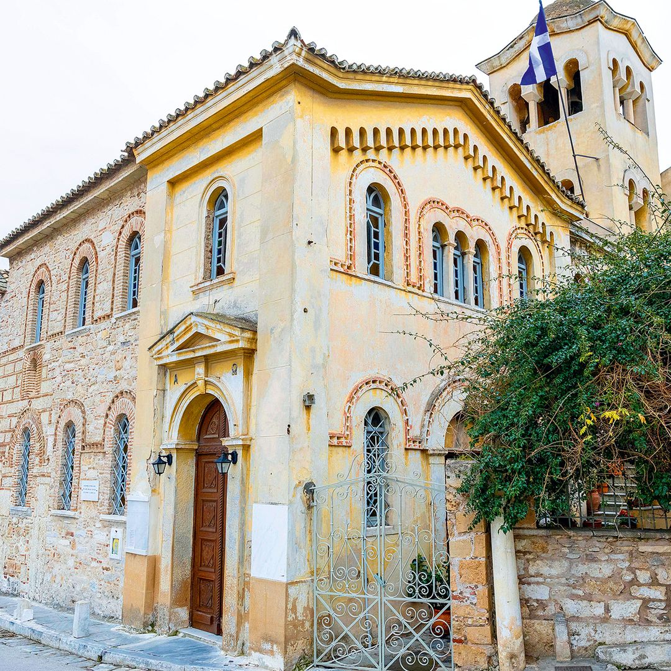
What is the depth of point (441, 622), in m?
8.00
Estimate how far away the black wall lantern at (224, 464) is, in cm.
852.3
